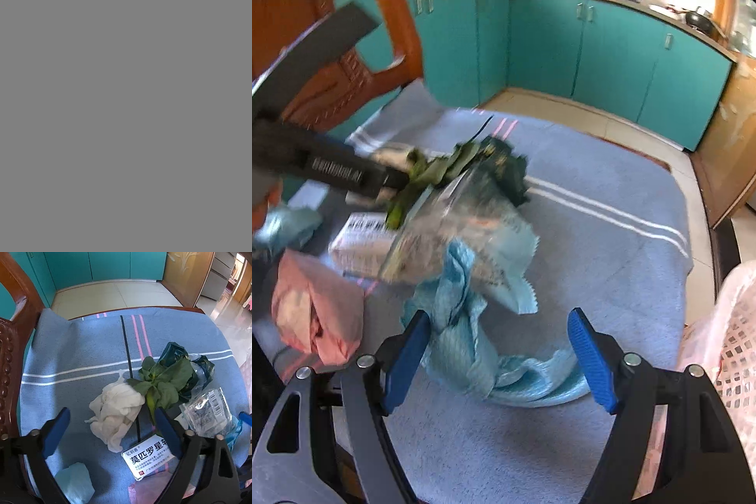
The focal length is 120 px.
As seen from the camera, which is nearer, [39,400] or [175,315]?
[39,400]

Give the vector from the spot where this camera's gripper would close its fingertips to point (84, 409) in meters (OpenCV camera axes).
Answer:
(-0.039, 0.009, 0.017)

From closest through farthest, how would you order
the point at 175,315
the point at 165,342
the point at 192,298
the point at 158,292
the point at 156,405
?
1. the point at 156,405
2. the point at 165,342
3. the point at 175,315
4. the point at 192,298
5. the point at 158,292

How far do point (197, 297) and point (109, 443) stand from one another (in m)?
1.173

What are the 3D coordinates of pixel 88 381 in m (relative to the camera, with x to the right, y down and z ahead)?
(-0.053, 0.005, 0.162)

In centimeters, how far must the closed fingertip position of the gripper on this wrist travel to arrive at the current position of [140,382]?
4.3

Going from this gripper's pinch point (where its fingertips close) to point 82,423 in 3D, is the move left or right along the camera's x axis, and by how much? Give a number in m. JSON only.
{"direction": "left", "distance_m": 0.040}

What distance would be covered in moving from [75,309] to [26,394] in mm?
933

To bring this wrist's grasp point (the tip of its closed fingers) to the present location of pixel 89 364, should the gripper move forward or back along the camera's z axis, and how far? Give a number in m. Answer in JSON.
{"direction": "forward", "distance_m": 0.041}

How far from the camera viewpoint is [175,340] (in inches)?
7.51

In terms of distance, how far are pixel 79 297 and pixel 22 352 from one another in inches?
43.35

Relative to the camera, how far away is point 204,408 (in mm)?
133

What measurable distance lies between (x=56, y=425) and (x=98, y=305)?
1.007 meters

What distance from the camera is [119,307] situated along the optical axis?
0.841 m

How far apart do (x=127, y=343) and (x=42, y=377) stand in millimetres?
150

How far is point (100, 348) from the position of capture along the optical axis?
181 mm

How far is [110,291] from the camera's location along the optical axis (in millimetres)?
937

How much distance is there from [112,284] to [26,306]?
1.275 meters

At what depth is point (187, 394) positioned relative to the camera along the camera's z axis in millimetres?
132

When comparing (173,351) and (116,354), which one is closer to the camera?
(173,351)

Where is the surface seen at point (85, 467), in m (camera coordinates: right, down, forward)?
(-0.046, 0.113, 0.110)

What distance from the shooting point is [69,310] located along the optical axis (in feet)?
2.643

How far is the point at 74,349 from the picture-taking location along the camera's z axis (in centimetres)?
17.9

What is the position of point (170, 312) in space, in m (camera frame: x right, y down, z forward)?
(0.097, -0.136, 0.213)

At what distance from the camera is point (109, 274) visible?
922mm

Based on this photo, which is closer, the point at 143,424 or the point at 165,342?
the point at 143,424

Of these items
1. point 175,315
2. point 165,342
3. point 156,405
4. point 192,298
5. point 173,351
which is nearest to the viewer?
point 156,405
